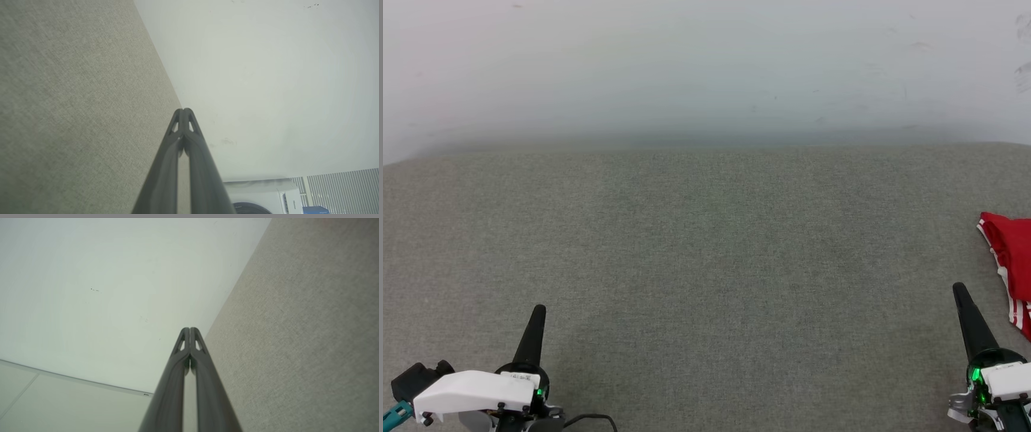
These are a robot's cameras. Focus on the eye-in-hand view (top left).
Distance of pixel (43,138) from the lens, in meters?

0.116

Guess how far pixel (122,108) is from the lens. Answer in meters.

0.206

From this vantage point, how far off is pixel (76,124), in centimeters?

14.3

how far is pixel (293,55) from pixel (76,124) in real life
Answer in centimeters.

71.1

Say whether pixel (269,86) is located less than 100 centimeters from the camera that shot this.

yes

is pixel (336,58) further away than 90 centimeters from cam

no

